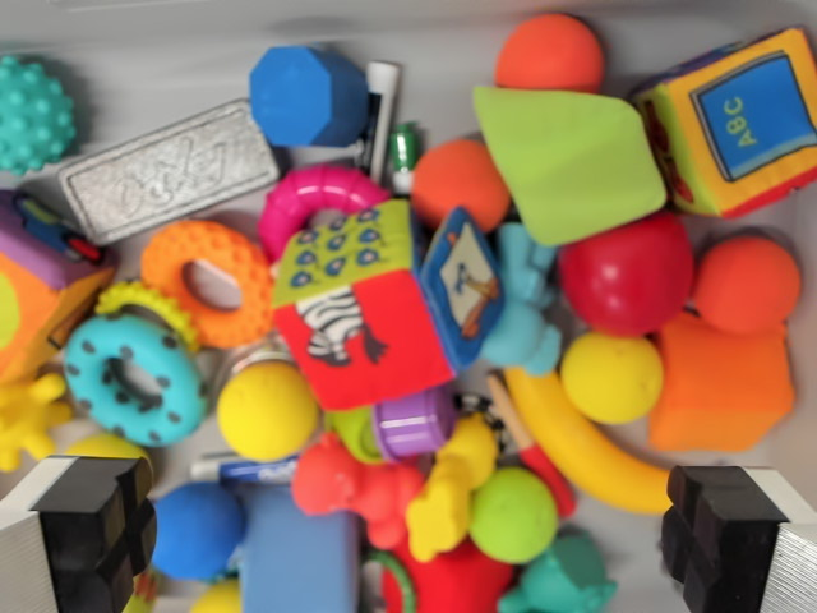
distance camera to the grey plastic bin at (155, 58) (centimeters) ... 39
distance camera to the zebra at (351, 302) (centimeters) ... 31
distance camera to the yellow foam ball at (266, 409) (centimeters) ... 39
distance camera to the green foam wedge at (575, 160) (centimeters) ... 32
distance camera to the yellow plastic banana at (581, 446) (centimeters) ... 43
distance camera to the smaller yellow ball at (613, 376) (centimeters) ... 41
